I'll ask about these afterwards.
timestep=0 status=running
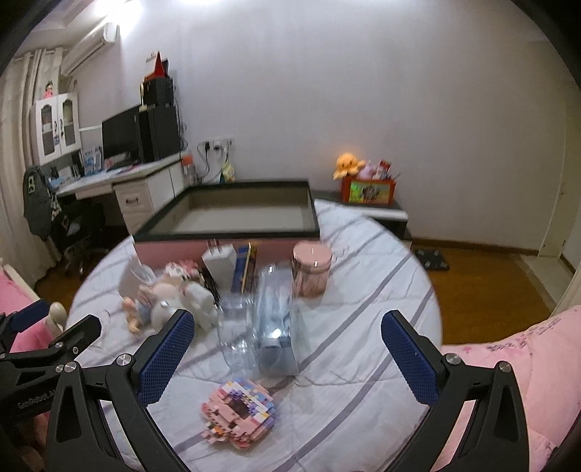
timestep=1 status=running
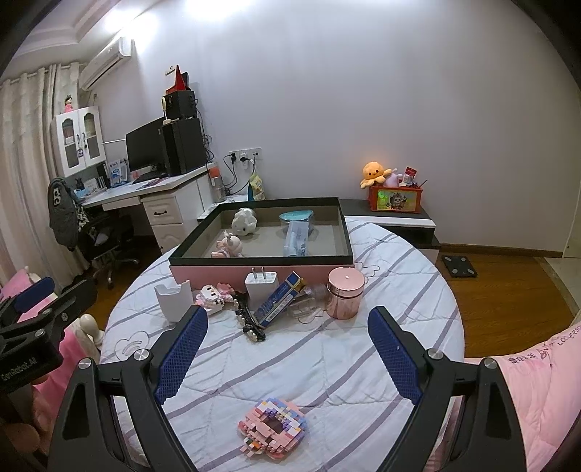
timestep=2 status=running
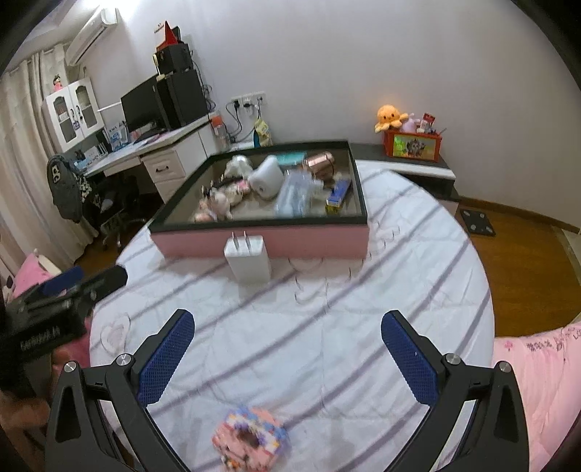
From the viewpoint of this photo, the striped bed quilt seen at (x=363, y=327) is 18.4 cm away.
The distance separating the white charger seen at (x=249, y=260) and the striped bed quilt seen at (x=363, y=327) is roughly 12.7 cm.
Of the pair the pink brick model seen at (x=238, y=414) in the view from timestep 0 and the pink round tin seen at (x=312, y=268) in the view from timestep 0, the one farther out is the pink round tin.
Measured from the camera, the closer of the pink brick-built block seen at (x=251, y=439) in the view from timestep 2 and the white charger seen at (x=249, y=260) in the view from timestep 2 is the pink brick-built block.
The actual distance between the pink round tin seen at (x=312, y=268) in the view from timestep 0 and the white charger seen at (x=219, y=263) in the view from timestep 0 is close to 11.0 cm.
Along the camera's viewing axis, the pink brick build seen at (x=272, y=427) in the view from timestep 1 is 14.3 cm out.
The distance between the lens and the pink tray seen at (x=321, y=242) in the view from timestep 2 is 23.5 cm.
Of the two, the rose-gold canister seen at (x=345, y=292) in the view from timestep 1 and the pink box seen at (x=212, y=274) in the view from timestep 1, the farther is the pink box.
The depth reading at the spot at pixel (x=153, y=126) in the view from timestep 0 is 105.6 cm.
